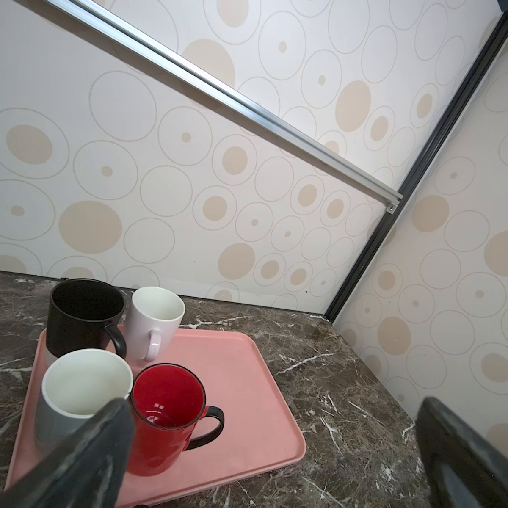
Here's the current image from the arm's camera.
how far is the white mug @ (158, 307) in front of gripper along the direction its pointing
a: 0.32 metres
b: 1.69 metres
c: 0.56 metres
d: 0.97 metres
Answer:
a
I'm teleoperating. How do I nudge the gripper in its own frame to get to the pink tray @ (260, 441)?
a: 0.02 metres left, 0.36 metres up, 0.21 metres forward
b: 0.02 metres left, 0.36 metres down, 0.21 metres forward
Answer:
b
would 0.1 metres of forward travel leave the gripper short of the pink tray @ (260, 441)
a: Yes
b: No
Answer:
a
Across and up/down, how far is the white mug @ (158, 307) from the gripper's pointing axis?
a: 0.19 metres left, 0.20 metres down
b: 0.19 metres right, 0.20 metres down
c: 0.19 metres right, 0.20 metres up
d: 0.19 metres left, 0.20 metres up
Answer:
a
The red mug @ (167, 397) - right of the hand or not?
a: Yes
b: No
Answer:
b
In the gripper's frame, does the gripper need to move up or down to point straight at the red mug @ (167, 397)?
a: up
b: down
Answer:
b
